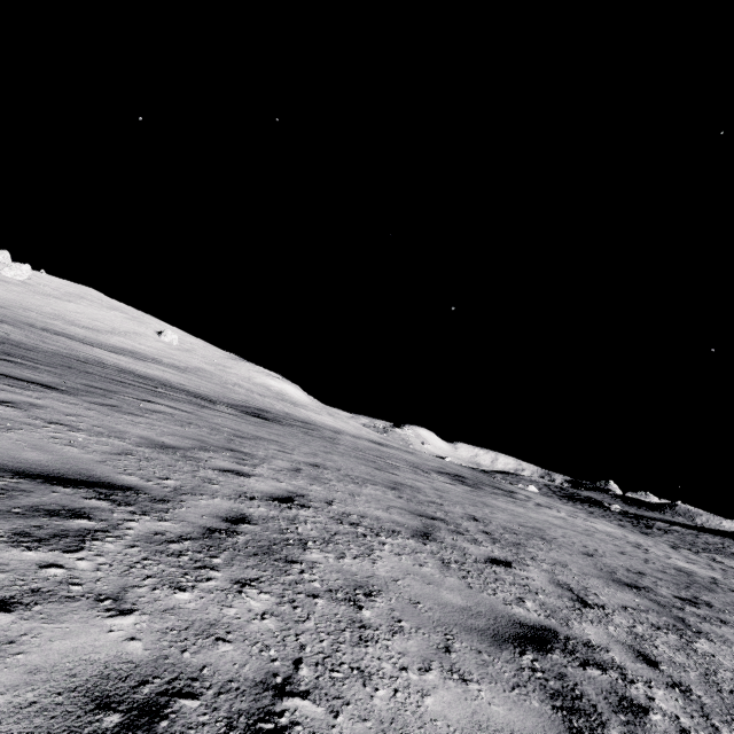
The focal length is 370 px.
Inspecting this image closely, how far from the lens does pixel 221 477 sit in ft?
16.1

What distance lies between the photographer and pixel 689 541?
1882 inches

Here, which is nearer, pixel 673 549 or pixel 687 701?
pixel 687 701

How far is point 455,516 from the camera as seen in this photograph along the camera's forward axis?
837 centimetres

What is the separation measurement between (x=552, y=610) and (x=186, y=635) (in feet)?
12.8

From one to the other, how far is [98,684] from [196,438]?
626 cm

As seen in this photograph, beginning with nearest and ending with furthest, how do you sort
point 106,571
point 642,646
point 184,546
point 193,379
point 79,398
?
point 106,571 < point 184,546 < point 642,646 < point 79,398 < point 193,379

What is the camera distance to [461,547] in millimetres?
5527

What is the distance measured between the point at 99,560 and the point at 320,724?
5.07 feet

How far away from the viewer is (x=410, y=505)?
7.82 meters

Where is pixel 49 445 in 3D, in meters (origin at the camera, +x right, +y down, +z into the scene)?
(-3.34, 0.83, 3.87)

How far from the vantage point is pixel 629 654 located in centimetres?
348

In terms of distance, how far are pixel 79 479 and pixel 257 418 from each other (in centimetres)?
1629

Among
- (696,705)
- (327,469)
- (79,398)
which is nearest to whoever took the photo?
(696,705)

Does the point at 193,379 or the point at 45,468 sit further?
the point at 193,379

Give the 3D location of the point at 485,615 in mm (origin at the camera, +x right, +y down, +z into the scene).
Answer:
(1054, 2204, 3258)

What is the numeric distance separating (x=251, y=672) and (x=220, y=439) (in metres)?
6.89

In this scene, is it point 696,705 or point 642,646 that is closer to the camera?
point 696,705

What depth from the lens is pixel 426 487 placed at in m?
12.5

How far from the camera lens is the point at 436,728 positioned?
1.72 meters

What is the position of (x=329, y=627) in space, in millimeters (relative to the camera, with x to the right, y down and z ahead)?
(-228, 1597, 2246)

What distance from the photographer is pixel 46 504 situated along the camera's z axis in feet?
8.52

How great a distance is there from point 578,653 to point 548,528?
37.0ft
